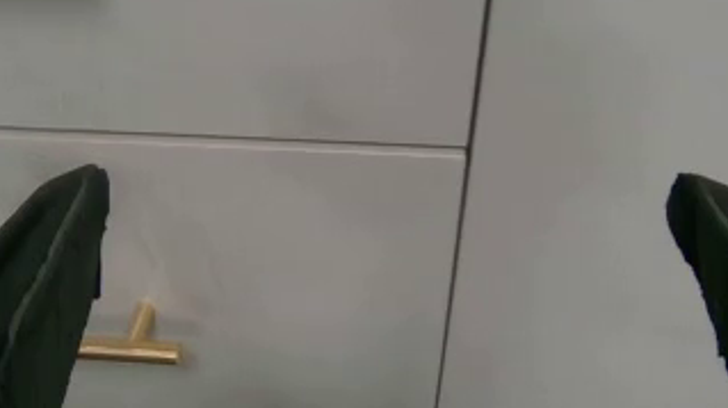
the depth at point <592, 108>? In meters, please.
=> 0.289
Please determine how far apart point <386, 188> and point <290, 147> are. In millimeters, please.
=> 45
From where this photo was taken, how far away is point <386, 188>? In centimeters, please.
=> 32.2
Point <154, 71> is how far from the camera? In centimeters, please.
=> 28.3
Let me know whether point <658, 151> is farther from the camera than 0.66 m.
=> No
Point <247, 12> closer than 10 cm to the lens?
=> No
